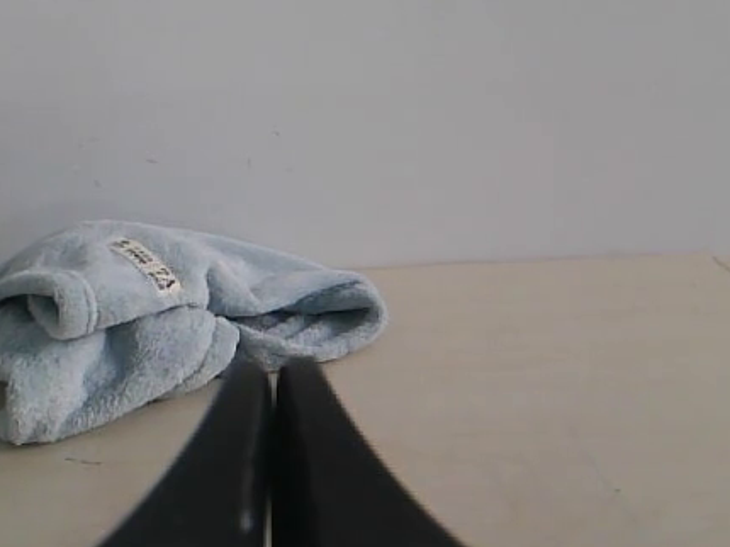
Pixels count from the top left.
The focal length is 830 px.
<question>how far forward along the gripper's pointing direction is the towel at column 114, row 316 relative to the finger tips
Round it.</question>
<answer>The forward offset of the towel from the gripper's fingertips along the gripper's axis is 32 cm.</answer>
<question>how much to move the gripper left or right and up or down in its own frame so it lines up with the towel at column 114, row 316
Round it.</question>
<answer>The sideways and vertical offset from the gripper's axis to the towel at column 114, row 316 is 9 cm left and 16 cm down.</answer>
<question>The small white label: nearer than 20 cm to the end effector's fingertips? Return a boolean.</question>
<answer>False</answer>
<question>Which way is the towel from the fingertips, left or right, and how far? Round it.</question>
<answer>For the fingers to line up with the towel, the hand should shift 9 cm left.</answer>
